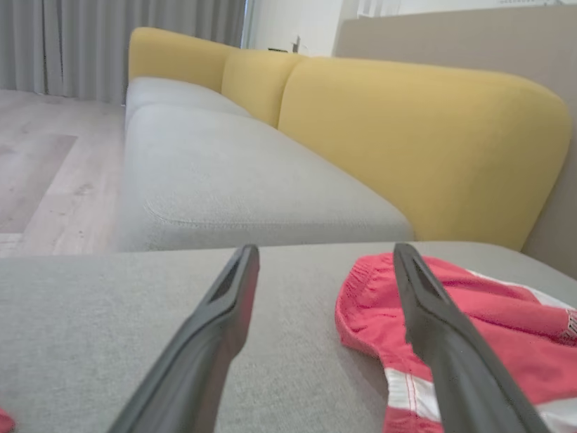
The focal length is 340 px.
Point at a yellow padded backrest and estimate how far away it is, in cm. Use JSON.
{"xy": [450, 136], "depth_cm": 73.5}
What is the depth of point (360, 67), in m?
1.10
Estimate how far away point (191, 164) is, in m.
0.67
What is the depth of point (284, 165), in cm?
79.2
